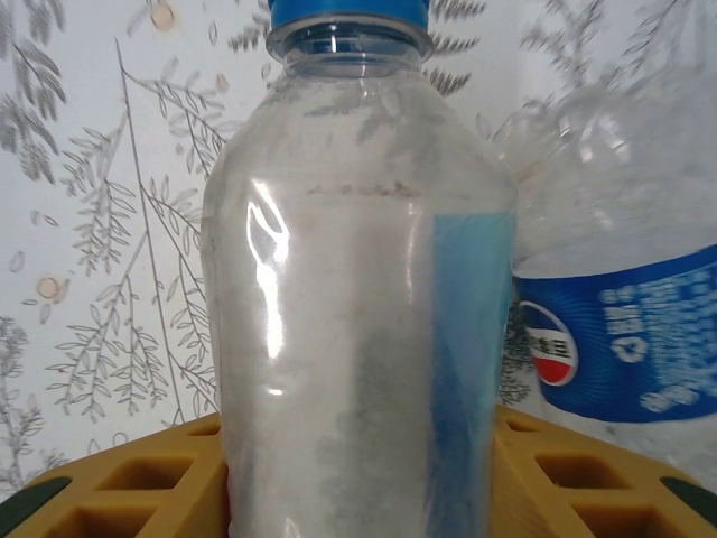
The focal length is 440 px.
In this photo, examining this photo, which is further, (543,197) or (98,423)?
(98,423)

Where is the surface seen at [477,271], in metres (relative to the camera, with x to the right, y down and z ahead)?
(0.019, 0.001, 0.072)

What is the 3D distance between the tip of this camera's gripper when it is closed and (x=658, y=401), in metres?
0.077

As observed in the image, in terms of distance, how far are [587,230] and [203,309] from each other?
0.423 ft

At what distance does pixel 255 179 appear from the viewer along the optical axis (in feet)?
0.218

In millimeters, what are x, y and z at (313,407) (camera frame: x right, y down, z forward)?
(-7, 21, 65)

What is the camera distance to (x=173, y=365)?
16.3 centimetres

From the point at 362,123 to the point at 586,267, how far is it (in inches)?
2.93

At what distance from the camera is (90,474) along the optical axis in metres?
0.065

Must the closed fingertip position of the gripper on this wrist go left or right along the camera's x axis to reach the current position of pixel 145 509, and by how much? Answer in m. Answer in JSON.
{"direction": "left", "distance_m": 0.029}

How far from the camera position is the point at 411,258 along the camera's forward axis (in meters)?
0.066

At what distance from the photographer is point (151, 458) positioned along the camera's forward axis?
0.234 feet

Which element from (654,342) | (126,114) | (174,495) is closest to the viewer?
(174,495)

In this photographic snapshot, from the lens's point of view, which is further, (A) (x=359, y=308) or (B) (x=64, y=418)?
(B) (x=64, y=418)

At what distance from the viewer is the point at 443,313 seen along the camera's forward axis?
6.9 cm

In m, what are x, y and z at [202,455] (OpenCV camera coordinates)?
(-0.025, 0.030, 0.071)

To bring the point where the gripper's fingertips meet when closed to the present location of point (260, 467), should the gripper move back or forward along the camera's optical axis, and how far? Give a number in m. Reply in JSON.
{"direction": "back", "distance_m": 0.027}

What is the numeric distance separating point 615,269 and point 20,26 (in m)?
0.210

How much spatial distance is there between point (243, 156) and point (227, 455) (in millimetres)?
49

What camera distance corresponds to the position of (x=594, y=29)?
160mm

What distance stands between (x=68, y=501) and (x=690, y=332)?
0.431 feet

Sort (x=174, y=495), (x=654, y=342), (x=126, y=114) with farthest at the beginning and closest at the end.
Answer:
(x=126, y=114) → (x=654, y=342) → (x=174, y=495)

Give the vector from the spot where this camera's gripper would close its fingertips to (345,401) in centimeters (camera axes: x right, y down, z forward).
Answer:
(-0.3, -1.4, -2.8)

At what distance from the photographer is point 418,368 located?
0.222 ft

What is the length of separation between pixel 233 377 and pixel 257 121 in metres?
0.044

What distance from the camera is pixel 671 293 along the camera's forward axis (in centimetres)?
10.7

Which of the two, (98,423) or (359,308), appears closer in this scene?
(359,308)
